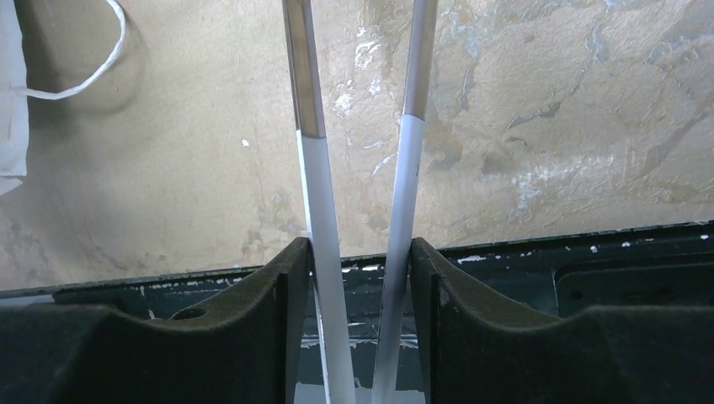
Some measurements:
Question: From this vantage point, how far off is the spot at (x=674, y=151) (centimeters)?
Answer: 17.1 cm

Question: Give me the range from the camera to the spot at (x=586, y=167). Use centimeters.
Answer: 18.7 cm

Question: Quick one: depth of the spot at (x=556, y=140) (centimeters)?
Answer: 18.7 cm

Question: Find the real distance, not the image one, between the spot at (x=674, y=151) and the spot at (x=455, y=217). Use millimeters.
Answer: 111 mm

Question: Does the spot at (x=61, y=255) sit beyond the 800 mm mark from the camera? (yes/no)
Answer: no

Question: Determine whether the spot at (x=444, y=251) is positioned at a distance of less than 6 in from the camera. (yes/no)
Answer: no

